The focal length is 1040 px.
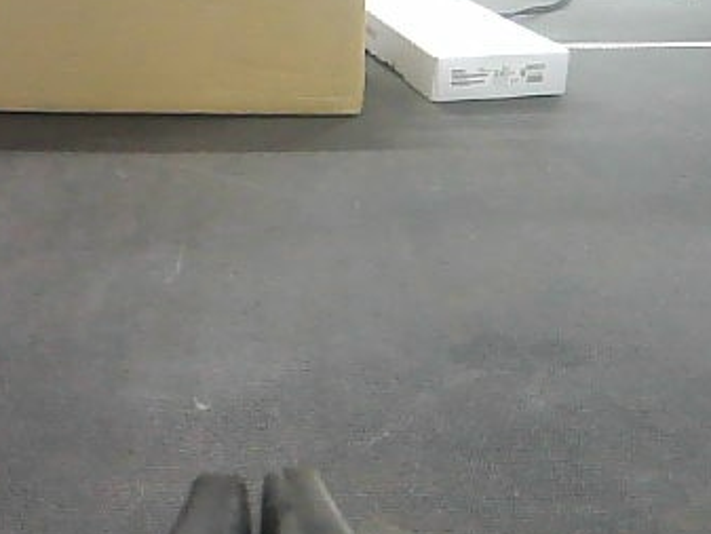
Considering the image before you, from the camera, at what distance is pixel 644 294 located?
616 millimetres

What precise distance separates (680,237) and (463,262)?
0.505 feet

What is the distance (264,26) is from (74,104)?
19.5cm

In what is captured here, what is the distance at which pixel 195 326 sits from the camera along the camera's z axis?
55.7 cm

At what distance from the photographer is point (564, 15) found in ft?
5.113

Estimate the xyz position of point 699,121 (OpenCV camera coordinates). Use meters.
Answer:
(0.312, -0.133, 0.994)

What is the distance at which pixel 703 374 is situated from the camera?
527 mm

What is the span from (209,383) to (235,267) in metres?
0.149

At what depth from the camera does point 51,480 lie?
419 mm

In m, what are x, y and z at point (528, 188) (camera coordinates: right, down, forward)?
(0.128, -0.058, 0.796)

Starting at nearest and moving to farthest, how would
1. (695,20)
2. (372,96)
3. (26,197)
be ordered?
1. (26,197)
2. (372,96)
3. (695,20)

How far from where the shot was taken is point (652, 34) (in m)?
1.409

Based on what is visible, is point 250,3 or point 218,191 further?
point 250,3

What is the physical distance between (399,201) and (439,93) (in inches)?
12.28

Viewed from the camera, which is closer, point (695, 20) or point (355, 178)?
point (355, 178)

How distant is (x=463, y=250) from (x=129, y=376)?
0.841ft

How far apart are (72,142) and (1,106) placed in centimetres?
12.3

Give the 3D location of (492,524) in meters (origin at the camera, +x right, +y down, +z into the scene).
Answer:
(0.052, 0.099, 0.405)

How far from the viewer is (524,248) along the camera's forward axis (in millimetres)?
681

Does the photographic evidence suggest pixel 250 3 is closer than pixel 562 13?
Yes

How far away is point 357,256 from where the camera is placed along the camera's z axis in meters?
0.662

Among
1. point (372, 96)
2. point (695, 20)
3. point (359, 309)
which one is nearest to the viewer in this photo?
point (359, 309)

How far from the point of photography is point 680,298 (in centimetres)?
61.4
